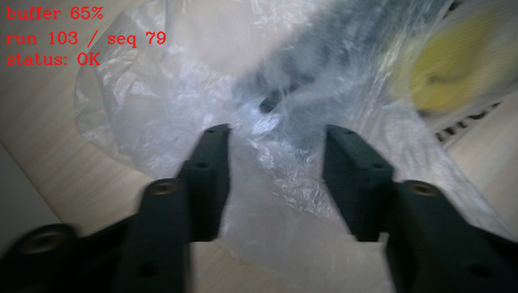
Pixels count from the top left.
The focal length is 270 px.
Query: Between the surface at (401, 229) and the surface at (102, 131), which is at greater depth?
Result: surface at (102, 131)
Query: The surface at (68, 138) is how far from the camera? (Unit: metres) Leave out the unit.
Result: 0.174
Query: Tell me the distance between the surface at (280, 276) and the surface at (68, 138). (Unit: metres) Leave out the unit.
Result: 0.161
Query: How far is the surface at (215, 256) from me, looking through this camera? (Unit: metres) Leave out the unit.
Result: 0.154
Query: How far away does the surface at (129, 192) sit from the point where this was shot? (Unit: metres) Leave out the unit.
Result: 0.164
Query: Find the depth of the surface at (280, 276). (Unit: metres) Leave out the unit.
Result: 0.151
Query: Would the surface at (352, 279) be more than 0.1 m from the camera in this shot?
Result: Yes
